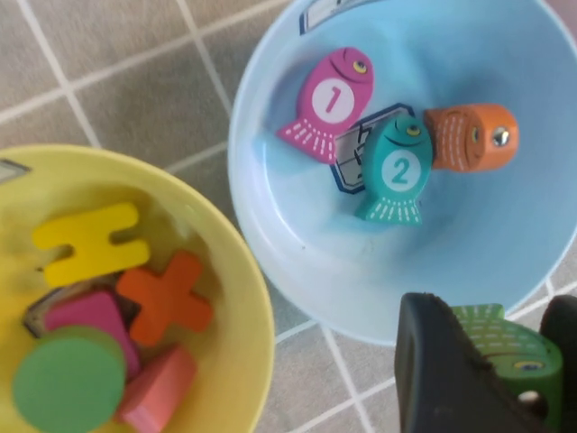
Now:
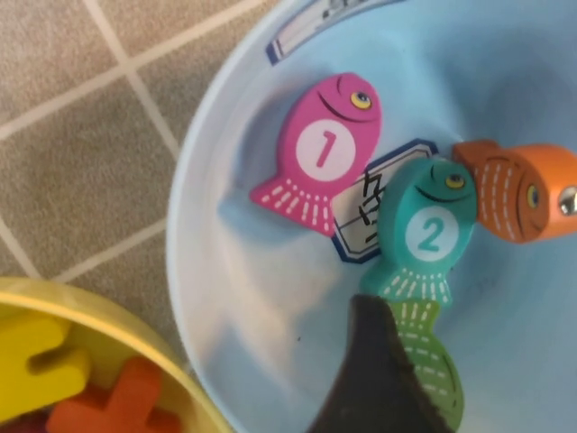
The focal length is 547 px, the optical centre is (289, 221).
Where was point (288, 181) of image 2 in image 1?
[305, 121]
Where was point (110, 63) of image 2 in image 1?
[184, 31]
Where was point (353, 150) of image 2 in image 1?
[352, 102]
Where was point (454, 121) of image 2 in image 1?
[427, 93]
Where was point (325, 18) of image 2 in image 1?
[338, 4]
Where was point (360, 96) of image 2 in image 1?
[359, 63]
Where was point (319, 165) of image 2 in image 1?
[328, 111]
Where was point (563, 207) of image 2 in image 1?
[494, 140]
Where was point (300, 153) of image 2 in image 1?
[315, 101]
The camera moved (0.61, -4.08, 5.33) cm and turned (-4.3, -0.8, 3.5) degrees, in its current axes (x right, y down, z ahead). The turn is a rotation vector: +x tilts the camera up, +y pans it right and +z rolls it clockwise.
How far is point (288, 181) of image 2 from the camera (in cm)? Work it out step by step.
Match in image 1: (305, 121)
Lens distortion: small
With the camera's turn undone = (305, 121) rotated by (4.3, 0.8, -3.5) degrees = (305, 77)
Parallax in y = 77 - 181 = -104 px
Pixels from centre = 77 - 221 = -144 px
Depth = (focal length * move down - pixels from centre * move ahead) / parallax = (547 * (-4.08) - (-144) * 5.33) / (-104) = (-2231.76 - (-767.52)) / (-104) = -1464.24 / (-104) = 14.1 cm
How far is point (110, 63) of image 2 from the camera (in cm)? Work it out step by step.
Match in image 1: (184, 31)
Lens distortion: small
With the camera's turn undone = (184, 31) rotated by (4.3, 0.8, -3.5) degrees = (176, -9)
Parallax in y = -9 - 63 = -72 px
Pixels from centre = -9 - 221 = -230 px
Depth = (focal length * move down - pixels from centre * move ahead) / parallax = (547 * (-4.08) - (-230) * 5.33) / (-72) = (-2231.76 - (-1225.9)) / (-72) = -1005.86 / (-72) = 14.0 cm
